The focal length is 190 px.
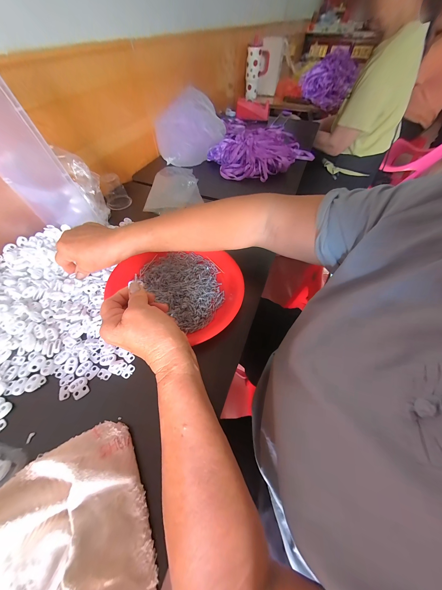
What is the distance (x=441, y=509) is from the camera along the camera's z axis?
0.391 ft

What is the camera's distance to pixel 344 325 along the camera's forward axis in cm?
23.0

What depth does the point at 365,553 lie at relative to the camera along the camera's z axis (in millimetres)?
131

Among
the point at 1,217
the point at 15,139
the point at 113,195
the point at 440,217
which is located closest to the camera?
the point at 440,217

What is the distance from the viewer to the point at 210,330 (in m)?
0.301

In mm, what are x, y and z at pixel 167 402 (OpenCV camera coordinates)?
(-52, 105, 189)

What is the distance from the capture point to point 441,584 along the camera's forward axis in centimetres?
10.5

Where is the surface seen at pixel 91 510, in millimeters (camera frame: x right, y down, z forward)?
(-123, 205, 185)

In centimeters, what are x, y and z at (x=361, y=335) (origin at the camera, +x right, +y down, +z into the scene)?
(15.4, 4.4, 21.2)

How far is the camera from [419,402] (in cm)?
14.3

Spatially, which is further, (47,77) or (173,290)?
(47,77)

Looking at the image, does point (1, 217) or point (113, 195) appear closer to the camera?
point (1, 217)

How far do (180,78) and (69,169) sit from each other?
717 millimetres

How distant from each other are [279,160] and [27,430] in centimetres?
79.7

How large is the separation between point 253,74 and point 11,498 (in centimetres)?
176.4

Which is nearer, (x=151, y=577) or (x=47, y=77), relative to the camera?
(x=151, y=577)

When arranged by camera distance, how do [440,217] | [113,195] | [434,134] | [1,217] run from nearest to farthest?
[440,217] → [1,217] → [113,195] → [434,134]

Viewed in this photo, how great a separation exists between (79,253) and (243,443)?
1.582ft

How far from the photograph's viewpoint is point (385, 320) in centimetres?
19.7

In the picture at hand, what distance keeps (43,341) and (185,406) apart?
259 millimetres

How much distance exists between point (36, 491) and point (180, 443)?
148 millimetres

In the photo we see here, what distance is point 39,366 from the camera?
0.279 m

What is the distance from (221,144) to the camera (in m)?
0.636
